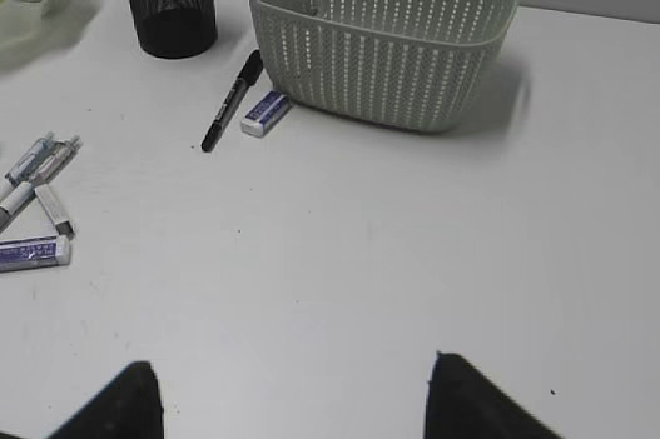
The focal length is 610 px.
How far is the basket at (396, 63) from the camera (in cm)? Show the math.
True size ≈ 18.2 cm
Edges: (266, 66), (490, 66)
Size in the image = 490 - 266 = 224 px
Depth = focal length × true size / size in the image = 610 × 18.2 / 224 = 49.6 cm
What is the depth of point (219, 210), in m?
0.46
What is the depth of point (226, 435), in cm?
35.4
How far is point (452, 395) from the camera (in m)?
0.10
